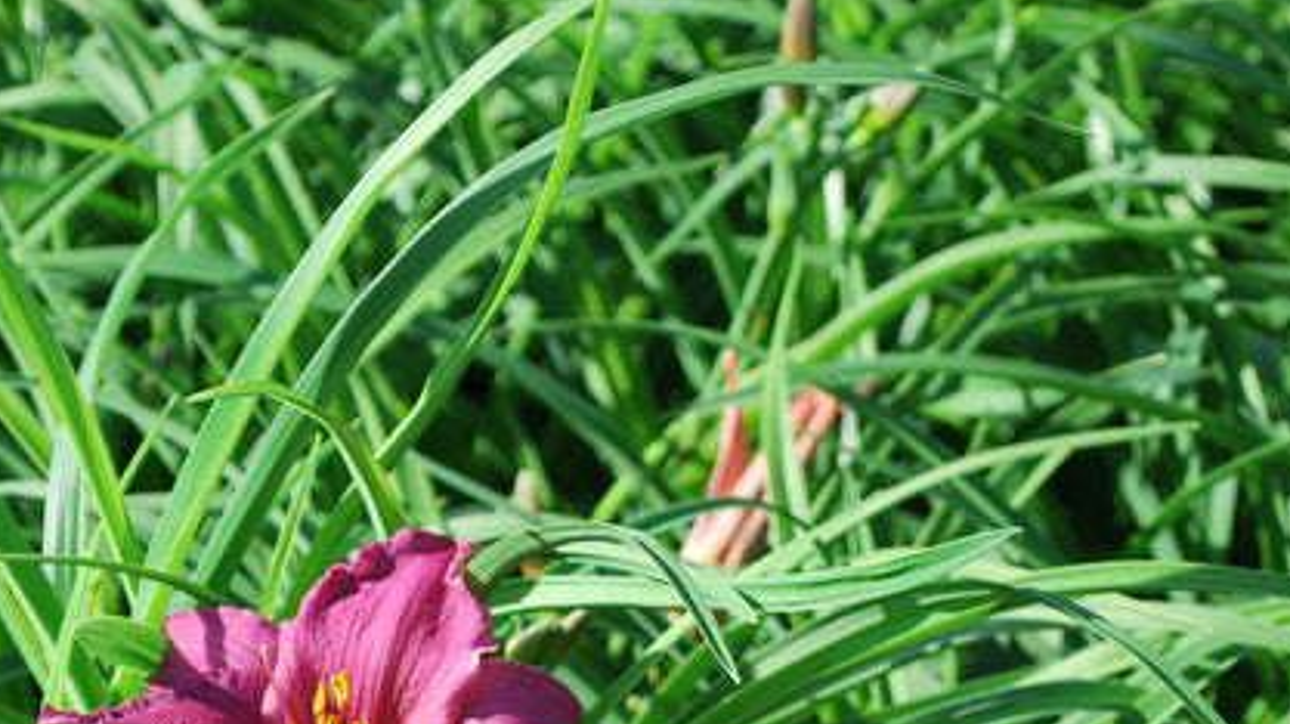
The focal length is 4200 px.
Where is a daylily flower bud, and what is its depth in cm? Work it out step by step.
Location: (753, 478)
Endpoints: (703, 561), (805, 388)
Size in the image = sqrt((805 - 703)**2 + (561 - 388)**2) = 201 px
Actual size ~ 5.6 cm
Distance from the camera = focal length * actual size / size in the image = 4200 * 5.6 / 201 = 117.0 cm
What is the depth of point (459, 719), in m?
0.928
